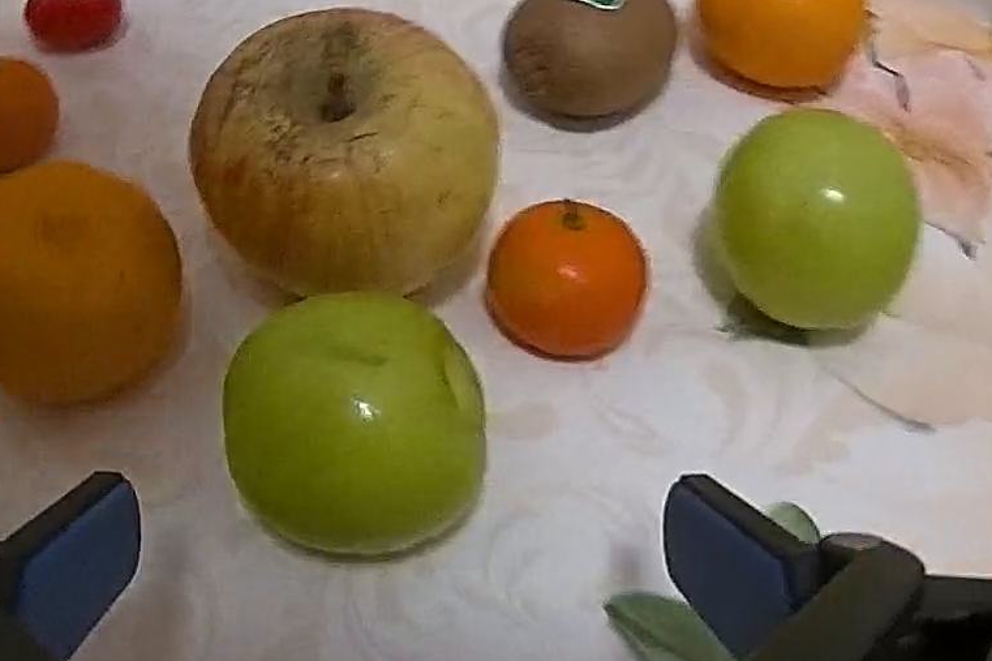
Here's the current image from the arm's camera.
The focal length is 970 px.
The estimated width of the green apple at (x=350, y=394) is 4.9 centimeters.
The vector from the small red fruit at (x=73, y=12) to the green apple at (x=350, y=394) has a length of 20.8 centimeters.
